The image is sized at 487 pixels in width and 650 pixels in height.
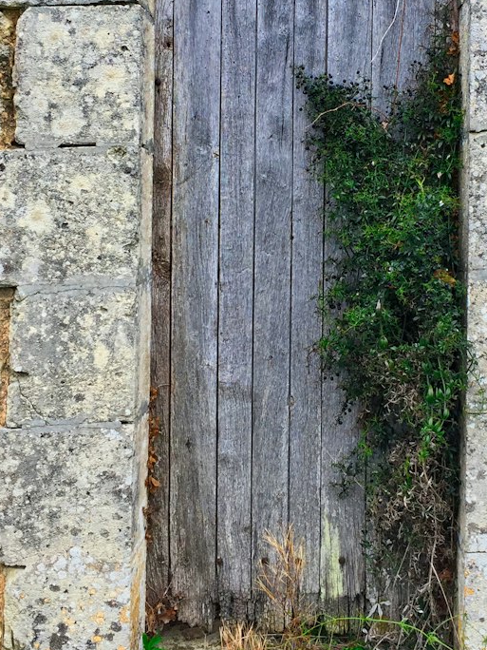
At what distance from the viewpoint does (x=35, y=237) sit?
2376 millimetres

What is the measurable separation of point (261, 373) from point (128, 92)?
3.28 ft

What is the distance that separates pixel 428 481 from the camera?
243 centimetres

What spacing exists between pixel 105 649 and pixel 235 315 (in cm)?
103

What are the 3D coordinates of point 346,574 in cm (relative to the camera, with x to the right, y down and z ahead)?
(34, 81, 280)

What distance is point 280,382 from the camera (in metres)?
2.74

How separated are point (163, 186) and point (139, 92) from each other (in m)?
0.42

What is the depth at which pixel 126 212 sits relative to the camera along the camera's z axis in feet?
7.76

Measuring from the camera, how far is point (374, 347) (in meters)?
2.48

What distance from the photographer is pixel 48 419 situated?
8.00ft

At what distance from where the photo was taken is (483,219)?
227 cm

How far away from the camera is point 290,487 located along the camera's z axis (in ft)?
9.12

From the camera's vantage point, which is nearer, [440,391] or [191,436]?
[440,391]

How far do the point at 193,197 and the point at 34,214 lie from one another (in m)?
0.55

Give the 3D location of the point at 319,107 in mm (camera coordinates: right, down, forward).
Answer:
(243, -699, 2581)

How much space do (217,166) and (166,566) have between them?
1.32m

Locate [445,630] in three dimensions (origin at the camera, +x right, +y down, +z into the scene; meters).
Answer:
(0.62, 0.93, 2.61)

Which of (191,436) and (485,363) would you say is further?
(191,436)

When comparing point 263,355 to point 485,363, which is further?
point 263,355

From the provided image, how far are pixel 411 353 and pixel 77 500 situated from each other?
1.03m

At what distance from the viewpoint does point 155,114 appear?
2.66 m
